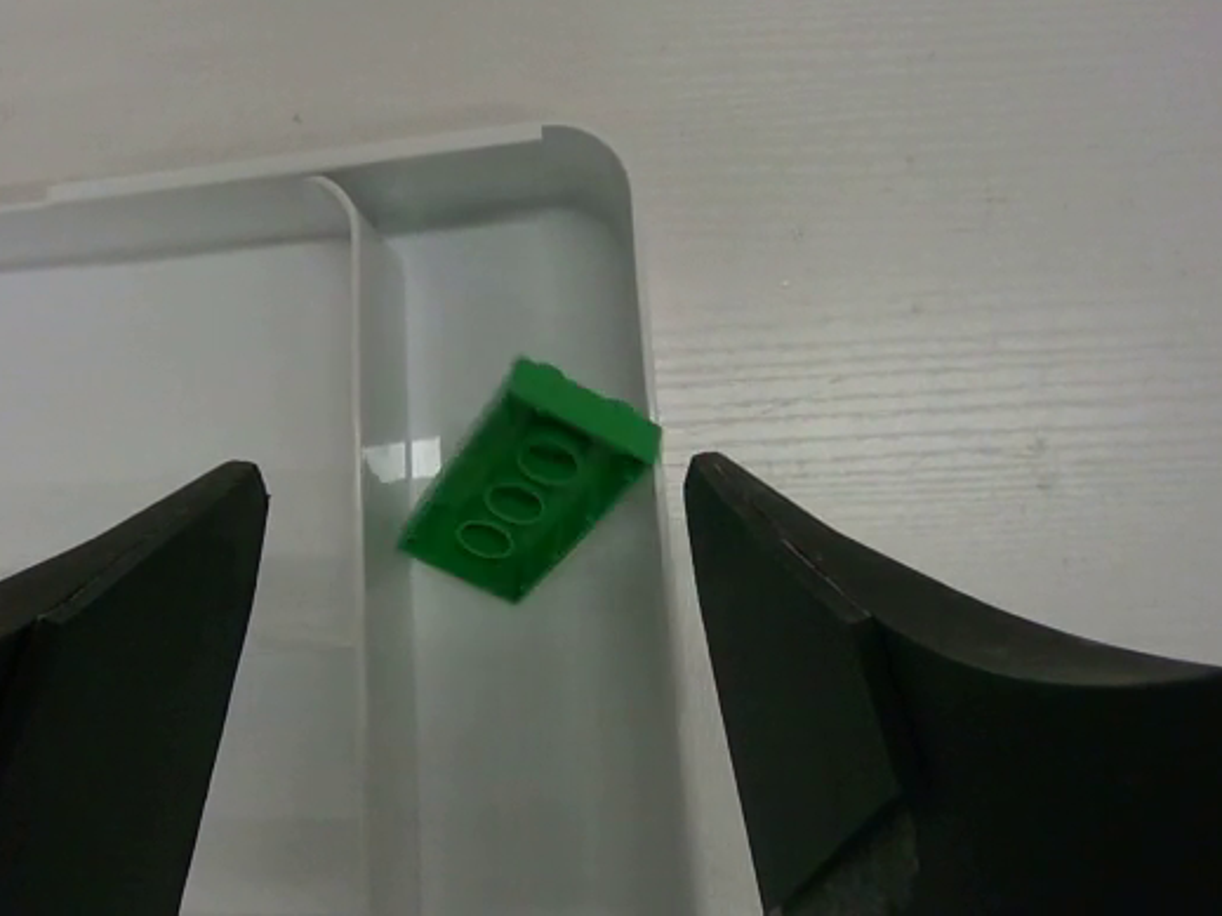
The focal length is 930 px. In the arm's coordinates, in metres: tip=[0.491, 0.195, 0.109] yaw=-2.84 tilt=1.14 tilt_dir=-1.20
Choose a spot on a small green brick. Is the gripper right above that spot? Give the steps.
Small green brick: at (493, 528)
Going straight down, the gripper lands at: (513, 506)
Offset right in the picture ≈ -0.006 m
Offset up in the picture ≈ -0.005 m
Picture right, in the arm's axes = (cos(yaw), sin(yaw)) = (cos(-2.84), sin(-2.84)) = (-0.955, -0.297)
Picture up, in the arm's axes = (-sin(yaw), cos(yaw)) = (0.297, -0.955)
Move = offset right × picture right + offset up × picture up = -0.006 × (-0.955, -0.297) + (-0.005) × (0.297, -0.955) = (0.004, 0.007) m
New position = tip + move = (0.491, 0.195) + (0.004, 0.007) = (0.495, 0.202) m
Distance to move = √(0.004² + 0.007²) = 0.008 m
Lined up (within 0.02 m)? 0.008 < 0.02, so yes
